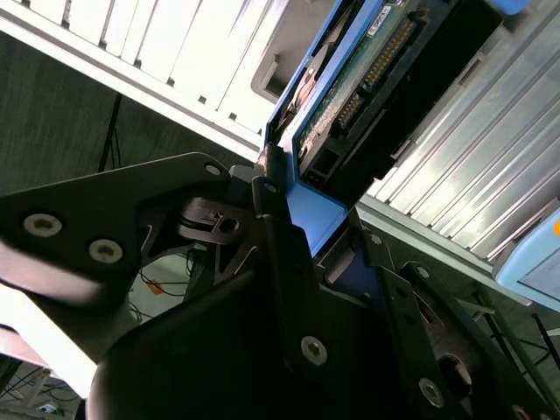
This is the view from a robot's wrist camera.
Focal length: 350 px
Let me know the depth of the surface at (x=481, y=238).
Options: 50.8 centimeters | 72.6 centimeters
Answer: 50.8 centimeters
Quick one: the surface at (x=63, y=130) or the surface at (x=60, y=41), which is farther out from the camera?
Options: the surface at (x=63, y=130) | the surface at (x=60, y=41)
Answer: the surface at (x=63, y=130)
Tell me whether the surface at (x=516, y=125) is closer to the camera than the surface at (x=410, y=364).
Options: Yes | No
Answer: No
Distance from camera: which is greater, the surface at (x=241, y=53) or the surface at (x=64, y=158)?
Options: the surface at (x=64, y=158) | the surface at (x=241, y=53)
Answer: the surface at (x=64, y=158)
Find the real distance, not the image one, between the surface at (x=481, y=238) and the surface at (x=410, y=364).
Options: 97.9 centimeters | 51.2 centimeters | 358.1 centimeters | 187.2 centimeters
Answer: 51.2 centimeters
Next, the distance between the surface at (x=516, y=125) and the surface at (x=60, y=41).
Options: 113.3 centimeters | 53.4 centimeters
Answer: 53.4 centimeters
